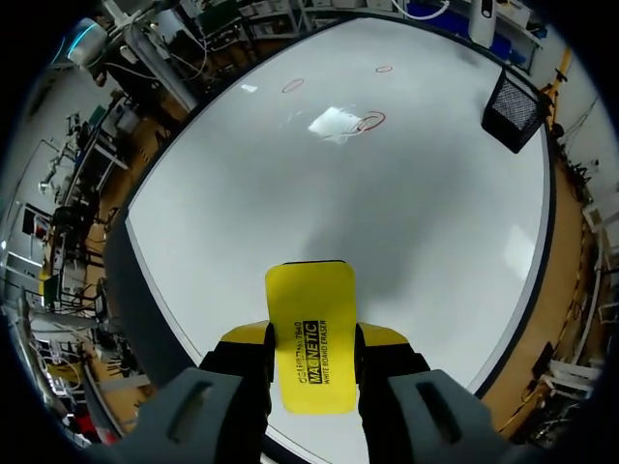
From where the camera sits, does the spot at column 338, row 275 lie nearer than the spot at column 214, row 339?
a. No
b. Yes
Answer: b.
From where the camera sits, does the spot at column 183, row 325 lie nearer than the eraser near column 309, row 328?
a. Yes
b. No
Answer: b.
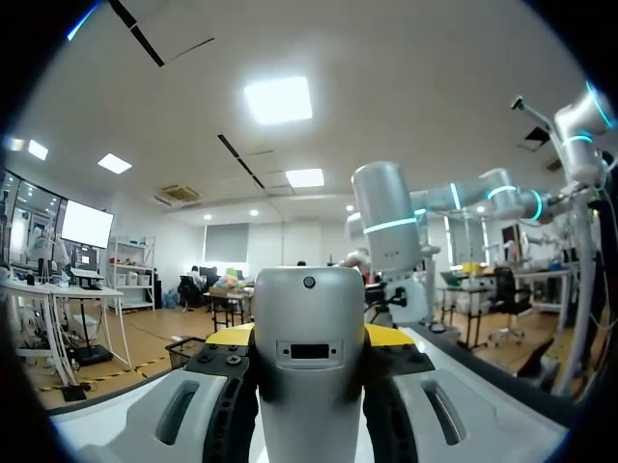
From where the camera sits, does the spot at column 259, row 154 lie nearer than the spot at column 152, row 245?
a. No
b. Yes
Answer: b.
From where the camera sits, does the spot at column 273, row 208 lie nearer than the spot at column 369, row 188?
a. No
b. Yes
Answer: a.
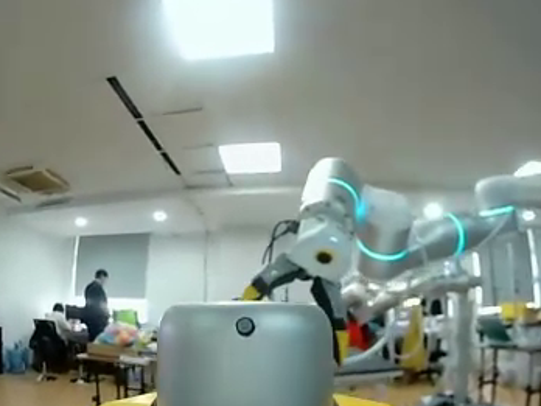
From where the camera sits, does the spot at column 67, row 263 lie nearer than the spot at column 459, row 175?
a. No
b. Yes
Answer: a.
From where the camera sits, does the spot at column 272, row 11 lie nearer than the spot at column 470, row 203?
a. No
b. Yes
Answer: b.
